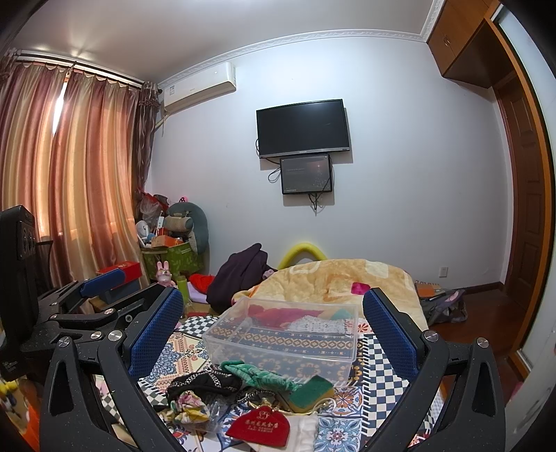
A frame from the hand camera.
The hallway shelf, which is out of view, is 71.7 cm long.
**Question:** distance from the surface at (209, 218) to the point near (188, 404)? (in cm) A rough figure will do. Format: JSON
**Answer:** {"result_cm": 188}

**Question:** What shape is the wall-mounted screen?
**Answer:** Flat and rectangular

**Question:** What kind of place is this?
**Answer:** A bedroom

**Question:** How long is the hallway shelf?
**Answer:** The hallway shelf is 71.7 cm long.

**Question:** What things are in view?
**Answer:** A clear plastic bin, a pile of cloths, a bed, curtains, an air conditioner, a wall-mounted screen and a wooden door are in view.

